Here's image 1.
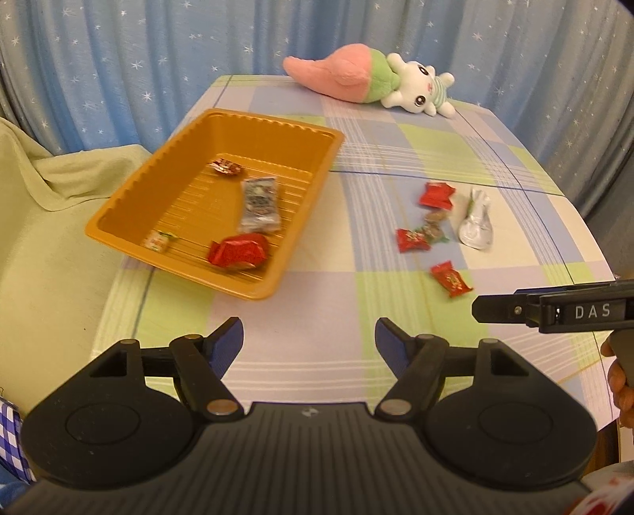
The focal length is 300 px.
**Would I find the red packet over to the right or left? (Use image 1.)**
right

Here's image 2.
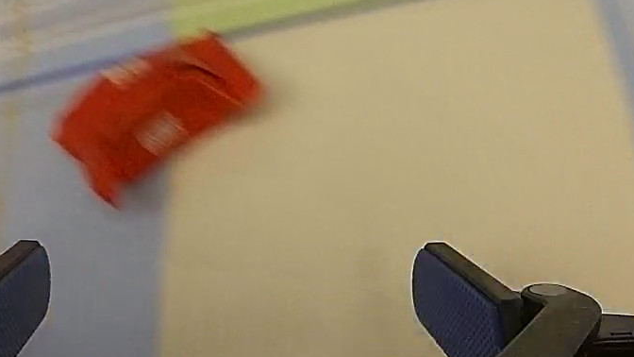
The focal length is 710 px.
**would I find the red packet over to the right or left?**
left

